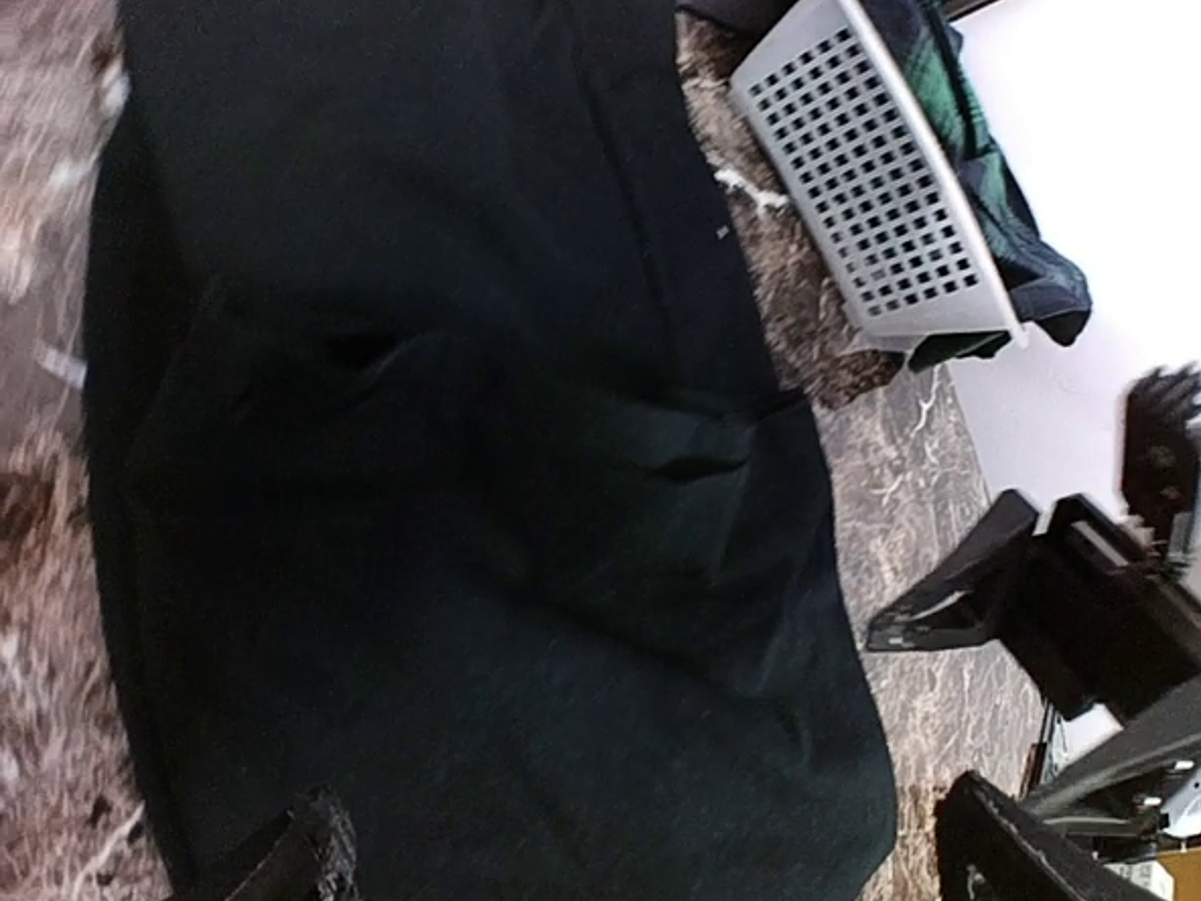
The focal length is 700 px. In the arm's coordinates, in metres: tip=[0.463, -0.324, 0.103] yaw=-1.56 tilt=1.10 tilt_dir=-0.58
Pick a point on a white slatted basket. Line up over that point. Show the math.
White slatted basket: at (863, 177)
Where the gripper would land: (393, 792)
Error right in the image ~ 0.209 m
Error up in the image ~ 0.307 m
Image right, in the arm's axes = (cos(yaw), sin(yaw)) = (cos(-1.56), sin(-1.56)) = (0.011, -1.000)
Image up, in the arm's axes = (-sin(yaw), cos(yaw)) = (1.000, 0.011)
Move = error right * image right + error up * image up = 0.209 * (0.011, -1.000) + 0.307 * (1.000, 0.011) = (0.309, -0.206) m
New position = tip + move = (0.463, -0.324) + (0.309, -0.206) = (0.772, -0.530) m
Distance to move = sqrt(0.309**2 + (-0.206)**2) = 0.371 m
Lined up already (within 0.02 m)? 0.371 >= 0.02, so no
